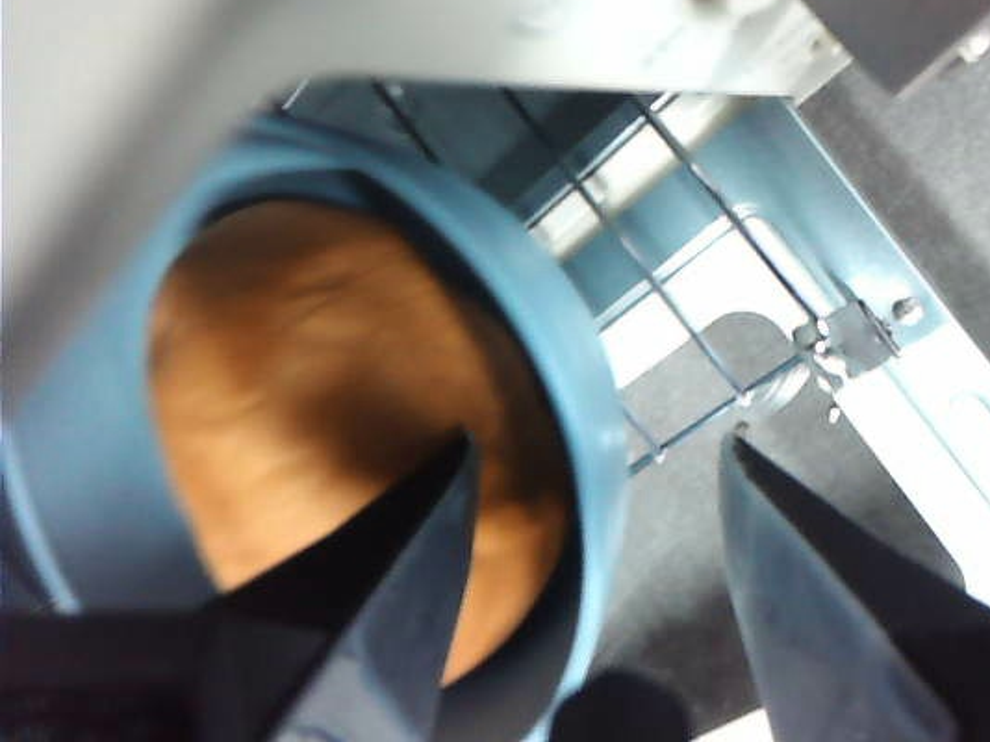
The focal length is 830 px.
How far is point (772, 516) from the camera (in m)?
0.106
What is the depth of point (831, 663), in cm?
9.0
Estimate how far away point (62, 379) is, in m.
0.145
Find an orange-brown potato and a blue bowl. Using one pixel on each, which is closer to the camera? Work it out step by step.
Orange-brown potato: at (319, 360), depth ≈ 13.0 cm
Blue bowl: at (101, 527), depth ≈ 15.3 cm
Depths: 13.0 < 15.3
Answer: orange-brown potato
